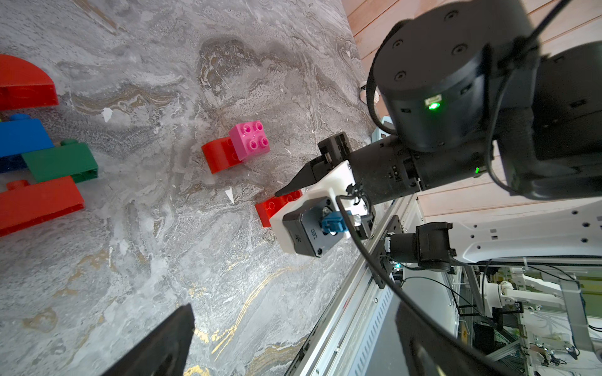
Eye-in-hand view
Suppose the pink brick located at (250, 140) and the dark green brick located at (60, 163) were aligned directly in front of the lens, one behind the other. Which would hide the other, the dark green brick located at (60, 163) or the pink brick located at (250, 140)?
the dark green brick

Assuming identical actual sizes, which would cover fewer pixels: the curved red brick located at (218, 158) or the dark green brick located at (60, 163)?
the curved red brick

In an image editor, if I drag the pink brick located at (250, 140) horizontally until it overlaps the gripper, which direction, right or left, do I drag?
right

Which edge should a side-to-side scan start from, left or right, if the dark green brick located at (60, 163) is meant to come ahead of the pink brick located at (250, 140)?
left

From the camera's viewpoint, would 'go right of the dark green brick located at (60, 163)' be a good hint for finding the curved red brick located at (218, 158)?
yes

